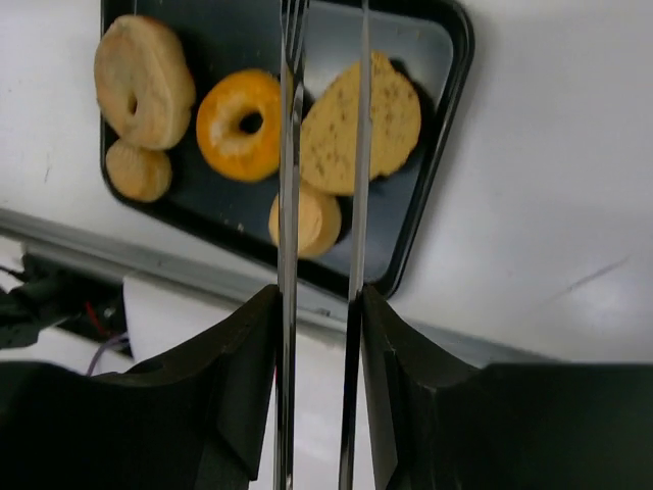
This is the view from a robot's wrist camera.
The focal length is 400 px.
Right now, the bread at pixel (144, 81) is 28.9 cm from the gripper tips.
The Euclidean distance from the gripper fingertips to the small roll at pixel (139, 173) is 31.1 cm.
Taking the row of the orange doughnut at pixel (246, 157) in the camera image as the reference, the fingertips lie below it.
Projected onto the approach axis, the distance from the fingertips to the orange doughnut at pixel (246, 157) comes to 18.2 cm.
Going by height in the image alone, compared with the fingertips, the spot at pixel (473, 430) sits lower.
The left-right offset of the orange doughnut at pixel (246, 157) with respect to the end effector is 6.8 cm to the left.
